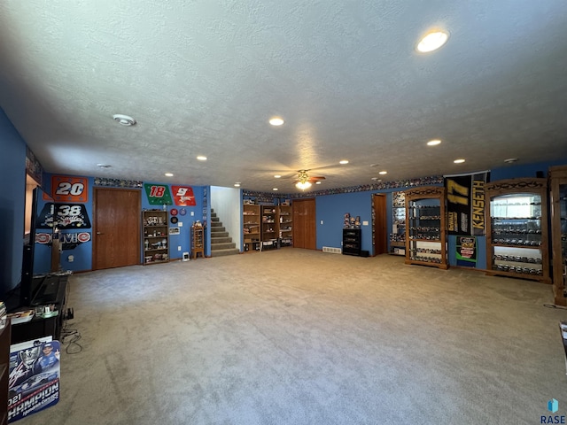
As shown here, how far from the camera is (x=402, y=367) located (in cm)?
201

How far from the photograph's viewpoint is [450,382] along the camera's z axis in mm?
1820

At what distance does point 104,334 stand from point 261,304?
1.96 meters

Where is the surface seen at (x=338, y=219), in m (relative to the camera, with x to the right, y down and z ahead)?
(2.09, 0.25, 8.57)

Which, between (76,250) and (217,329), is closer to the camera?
(217,329)

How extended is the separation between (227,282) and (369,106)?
4045 mm

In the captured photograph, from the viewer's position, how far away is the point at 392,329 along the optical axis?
2680mm

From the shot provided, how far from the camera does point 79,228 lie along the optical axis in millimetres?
5750

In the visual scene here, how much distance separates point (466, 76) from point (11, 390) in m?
4.06

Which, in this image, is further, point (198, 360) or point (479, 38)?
point (198, 360)

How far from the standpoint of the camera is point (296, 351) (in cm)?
228

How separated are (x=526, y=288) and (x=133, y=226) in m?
9.27

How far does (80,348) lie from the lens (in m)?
2.37

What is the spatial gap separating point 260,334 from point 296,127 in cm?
245

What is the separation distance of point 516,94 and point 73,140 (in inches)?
201

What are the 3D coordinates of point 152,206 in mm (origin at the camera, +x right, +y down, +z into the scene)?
(-3975, -175, 6895)

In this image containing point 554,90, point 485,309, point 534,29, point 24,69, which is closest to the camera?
point 534,29

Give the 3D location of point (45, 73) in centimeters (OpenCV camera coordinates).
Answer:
(-175, -102, 167)

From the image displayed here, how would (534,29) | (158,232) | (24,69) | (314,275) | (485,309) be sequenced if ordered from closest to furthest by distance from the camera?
(534,29) < (24,69) < (485,309) < (314,275) < (158,232)

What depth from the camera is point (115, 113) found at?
2330 mm

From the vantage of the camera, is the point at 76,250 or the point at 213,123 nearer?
the point at 213,123

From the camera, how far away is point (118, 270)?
5.96 metres

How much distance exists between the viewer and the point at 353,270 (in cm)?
566
